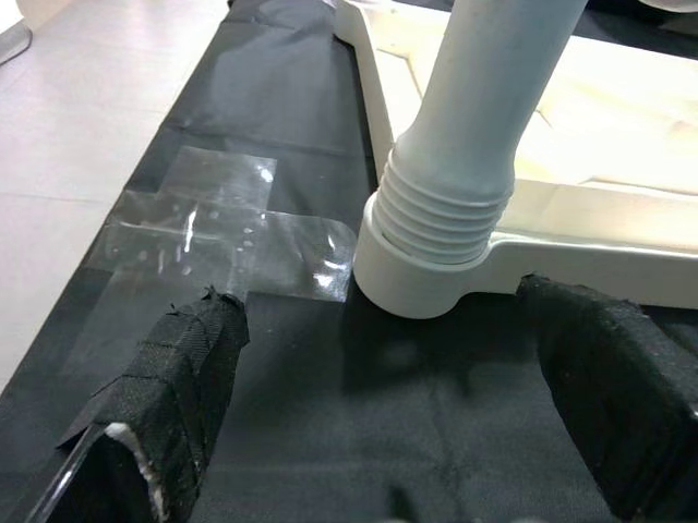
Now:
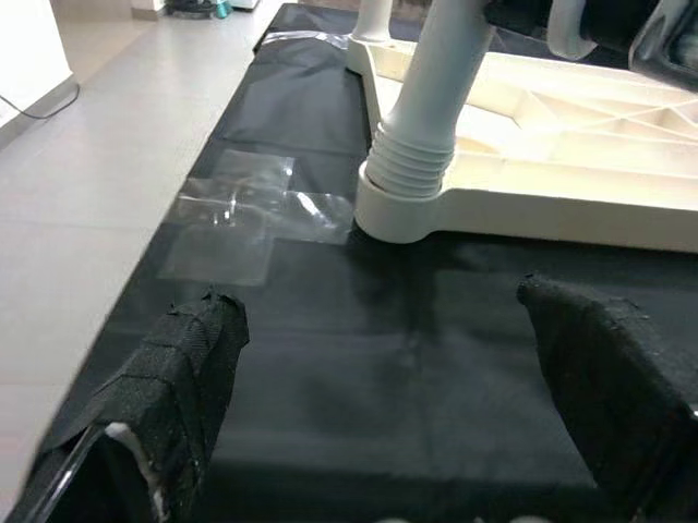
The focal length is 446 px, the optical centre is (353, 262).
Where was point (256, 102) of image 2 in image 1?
[227, 78]
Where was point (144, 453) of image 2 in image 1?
on the gripper
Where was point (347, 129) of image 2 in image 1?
[342, 118]
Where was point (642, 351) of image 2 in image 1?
on the gripper
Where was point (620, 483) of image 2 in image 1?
on the gripper
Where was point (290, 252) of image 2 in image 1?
[268, 316]
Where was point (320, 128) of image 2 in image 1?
[308, 116]
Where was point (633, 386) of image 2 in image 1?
on the gripper
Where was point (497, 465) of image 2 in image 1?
out of view
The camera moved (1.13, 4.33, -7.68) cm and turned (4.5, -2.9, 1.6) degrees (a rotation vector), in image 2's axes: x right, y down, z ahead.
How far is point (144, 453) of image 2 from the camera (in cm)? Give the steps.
Match in image 1: it moves with the camera, so can't triangulate
Depth by eye: about 6.1 cm
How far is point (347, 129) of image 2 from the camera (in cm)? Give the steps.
Match in image 1: (342, 118)
Lens distortion: small
With the camera's turn undone = (342, 118) rotated by (-4.5, 2.9, -1.6) degrees = (361, 156)
Disparity in y = 156 - 129 = 27 px
Pixels from centre = 156 - 262 = -106 px
Depth = (focal length * move down - pixels from centre * move ahead) / disparity = (446 * 4.33 - (-106) * (-7.68)) / 27 = (1931.18 - 814.08) / 27 = 1117.1 / 27 = 41.4 cm
